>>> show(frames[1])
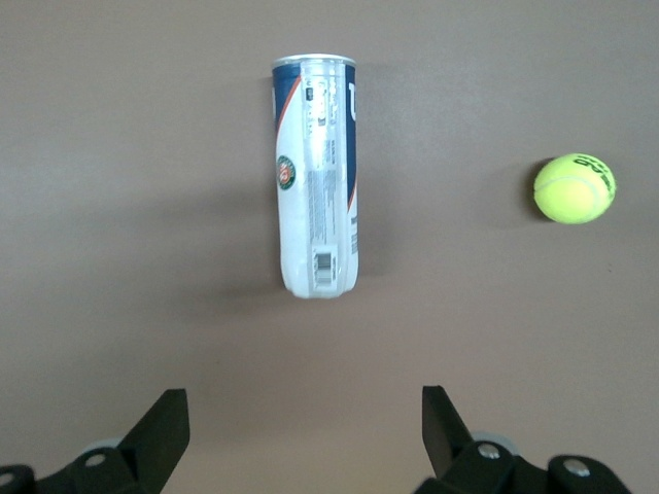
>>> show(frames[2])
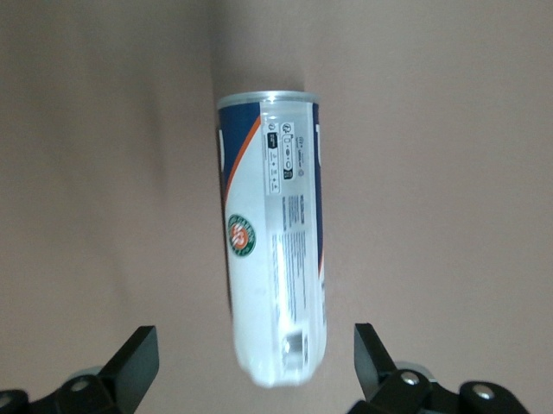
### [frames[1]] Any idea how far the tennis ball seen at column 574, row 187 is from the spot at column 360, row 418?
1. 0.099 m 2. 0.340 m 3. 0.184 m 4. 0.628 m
2.

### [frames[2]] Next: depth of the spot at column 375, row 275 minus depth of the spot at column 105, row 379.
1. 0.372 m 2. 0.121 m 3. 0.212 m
3.

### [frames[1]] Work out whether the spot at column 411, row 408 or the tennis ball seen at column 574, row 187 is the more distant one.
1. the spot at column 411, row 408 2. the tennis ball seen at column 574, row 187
1.

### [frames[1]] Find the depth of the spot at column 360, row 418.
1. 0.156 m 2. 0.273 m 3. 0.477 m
3.

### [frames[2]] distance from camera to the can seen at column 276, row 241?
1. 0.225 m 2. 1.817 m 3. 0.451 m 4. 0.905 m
1.

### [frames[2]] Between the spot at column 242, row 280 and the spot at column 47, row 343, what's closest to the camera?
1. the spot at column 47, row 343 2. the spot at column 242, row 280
2.

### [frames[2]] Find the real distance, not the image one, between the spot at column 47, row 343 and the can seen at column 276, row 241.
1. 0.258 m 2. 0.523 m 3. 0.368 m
1.

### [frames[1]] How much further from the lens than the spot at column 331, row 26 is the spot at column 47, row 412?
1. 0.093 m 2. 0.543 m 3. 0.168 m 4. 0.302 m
1.

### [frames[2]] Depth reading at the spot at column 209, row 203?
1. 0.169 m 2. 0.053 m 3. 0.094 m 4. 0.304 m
4.

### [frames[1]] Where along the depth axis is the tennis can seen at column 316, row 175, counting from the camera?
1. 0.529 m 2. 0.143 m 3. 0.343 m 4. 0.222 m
3.

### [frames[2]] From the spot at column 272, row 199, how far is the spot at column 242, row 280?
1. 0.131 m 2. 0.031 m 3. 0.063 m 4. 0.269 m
3.

